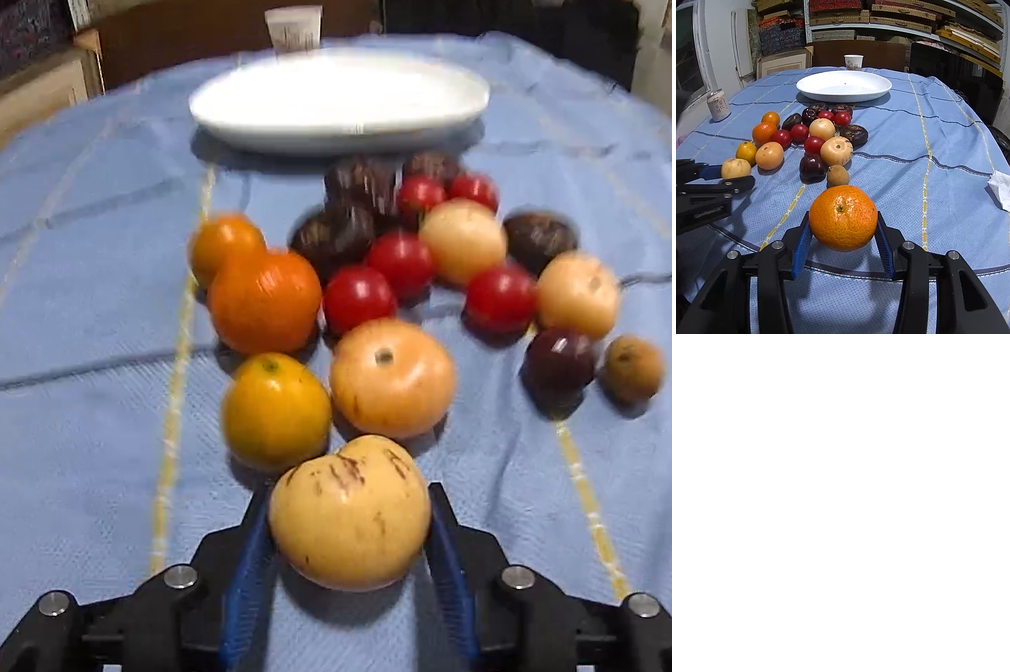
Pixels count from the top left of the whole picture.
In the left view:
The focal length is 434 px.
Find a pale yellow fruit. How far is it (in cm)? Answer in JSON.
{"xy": [351, 514], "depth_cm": 9.4}
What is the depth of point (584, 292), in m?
0.158
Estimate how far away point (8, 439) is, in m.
0.161
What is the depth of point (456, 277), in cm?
18.8
